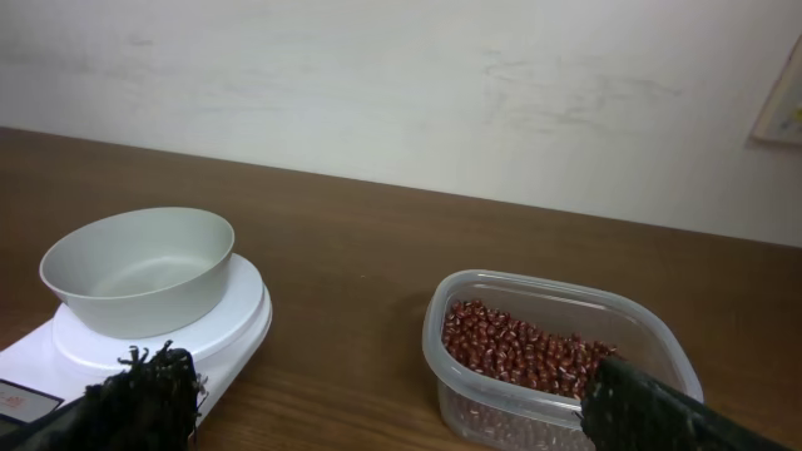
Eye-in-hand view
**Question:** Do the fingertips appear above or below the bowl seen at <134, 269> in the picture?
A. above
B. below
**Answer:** B.

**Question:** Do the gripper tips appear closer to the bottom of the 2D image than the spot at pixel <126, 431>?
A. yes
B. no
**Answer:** B.

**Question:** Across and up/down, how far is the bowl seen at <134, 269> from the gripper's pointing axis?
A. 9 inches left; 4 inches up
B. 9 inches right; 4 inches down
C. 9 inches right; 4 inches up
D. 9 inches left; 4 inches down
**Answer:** D.

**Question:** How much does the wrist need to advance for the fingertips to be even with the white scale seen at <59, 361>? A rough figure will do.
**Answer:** 5 inches.

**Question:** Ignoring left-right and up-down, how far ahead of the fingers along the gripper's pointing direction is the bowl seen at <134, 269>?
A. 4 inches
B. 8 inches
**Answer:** B.

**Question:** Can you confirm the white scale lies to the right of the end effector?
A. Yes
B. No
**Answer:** B.

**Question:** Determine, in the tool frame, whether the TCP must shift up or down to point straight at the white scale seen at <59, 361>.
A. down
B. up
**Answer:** A.

